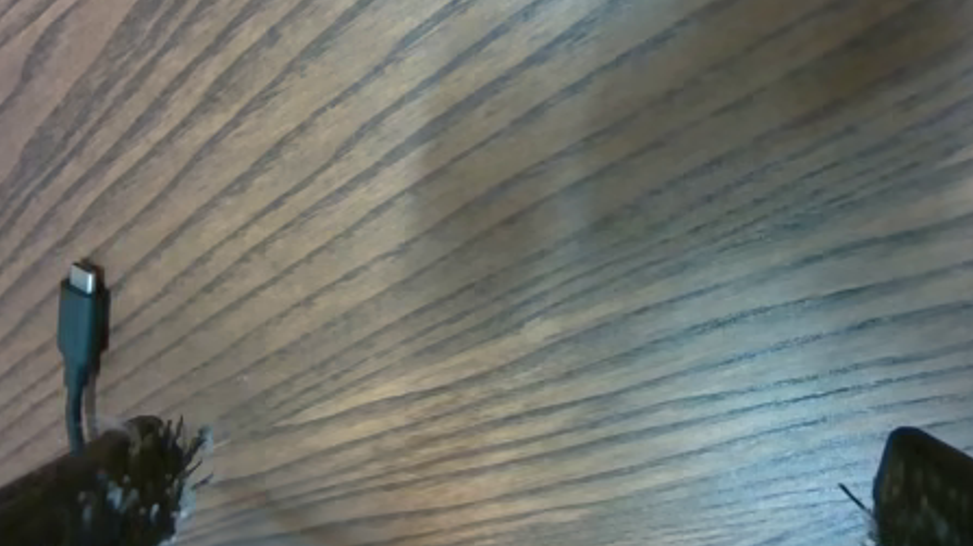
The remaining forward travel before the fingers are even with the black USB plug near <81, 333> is 10.0 cm.
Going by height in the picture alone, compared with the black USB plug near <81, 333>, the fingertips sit lower.
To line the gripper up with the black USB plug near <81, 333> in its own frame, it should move 13.6 cm to the left and 5.1 cm down.
